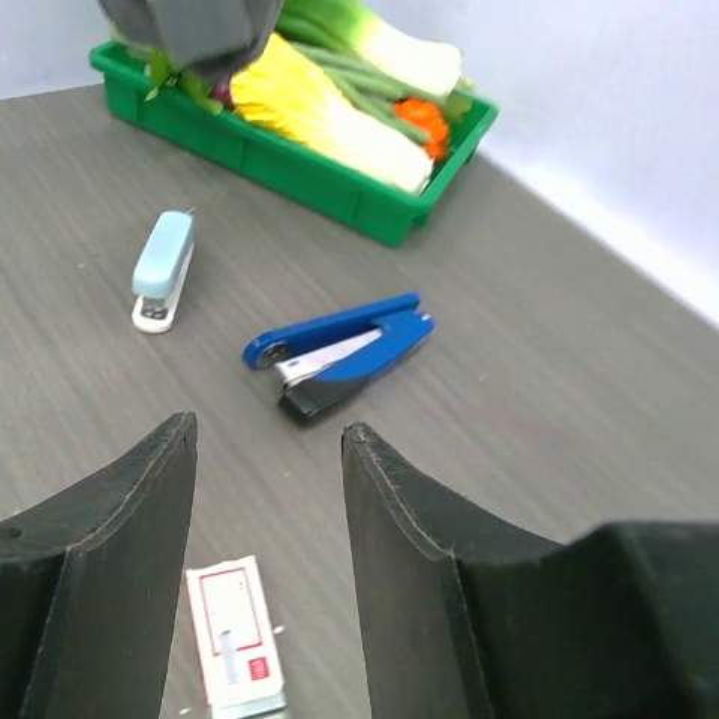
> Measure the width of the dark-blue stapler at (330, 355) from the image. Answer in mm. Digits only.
59
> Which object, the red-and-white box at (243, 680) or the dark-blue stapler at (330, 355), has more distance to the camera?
dark-blue stapler
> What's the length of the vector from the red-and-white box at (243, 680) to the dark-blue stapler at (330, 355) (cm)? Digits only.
21.4
